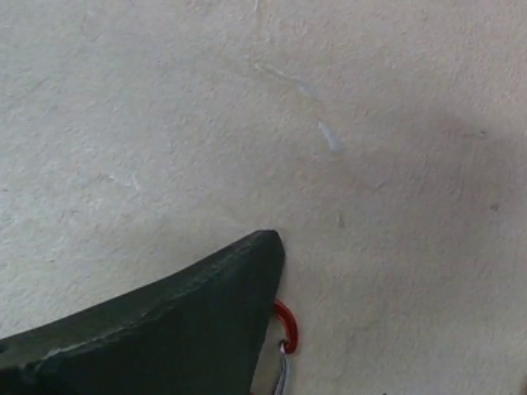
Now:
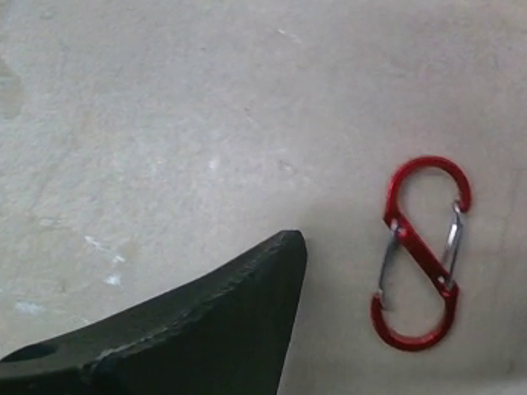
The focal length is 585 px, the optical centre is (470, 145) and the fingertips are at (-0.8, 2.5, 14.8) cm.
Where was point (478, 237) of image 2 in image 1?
out of view
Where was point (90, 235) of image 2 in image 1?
out of view
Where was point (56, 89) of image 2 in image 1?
out of view
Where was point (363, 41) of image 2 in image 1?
[201, 190]
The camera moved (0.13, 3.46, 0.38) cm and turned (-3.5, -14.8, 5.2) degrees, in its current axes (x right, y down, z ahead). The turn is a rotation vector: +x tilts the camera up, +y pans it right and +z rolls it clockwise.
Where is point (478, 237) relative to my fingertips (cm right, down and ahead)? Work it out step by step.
In image 1: out of view, so can't triangulate
Depth by eye ≈ 15.8 cm
Right of the camera = (x - centre x) × depth / focal length = (478 - 470) × 15.8 / 585 = 0.2 cm
Down from the camera = (y - centre y) × depth / focal length = (237 - 145) × 15.8 / 585 = 2.5 cm
Offset = (right, down, depth) - fingertips = (0.2, 2.5, 15.8) - (-0.8, 2.5, 14.8) = (1.0, 0.0, 1.0) cm
If I closed now, would that point be between the fingertips? maybe
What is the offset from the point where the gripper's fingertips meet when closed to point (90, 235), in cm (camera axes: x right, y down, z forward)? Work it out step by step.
In image 1: out of view, so can't triangulate
Depth by eye ≈ 14.7 cm
Right of the camera ≈ -9.7 cm
Down from the camera ≈ 2.3 cm
Offset = (right, down, depth) - fingertips = (-9.7, 2.3, 14.7) - (-0.8, 2.5, 14.8) = (-8.9, -0.2, -0.1) cm
If I closed now, would that point be between the fingertips? no
